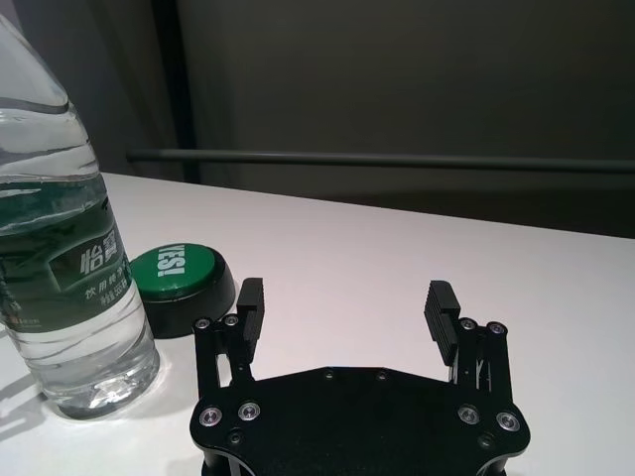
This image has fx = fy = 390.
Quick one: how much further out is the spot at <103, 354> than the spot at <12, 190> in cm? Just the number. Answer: 4.6
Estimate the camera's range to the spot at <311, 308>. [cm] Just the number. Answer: 32.2
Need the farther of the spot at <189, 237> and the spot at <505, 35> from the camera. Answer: spot at <505, 35>
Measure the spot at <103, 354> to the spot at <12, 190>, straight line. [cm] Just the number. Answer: 8.4
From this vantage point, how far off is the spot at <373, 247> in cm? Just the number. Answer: 40.0
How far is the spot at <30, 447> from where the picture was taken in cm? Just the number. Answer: 18.4
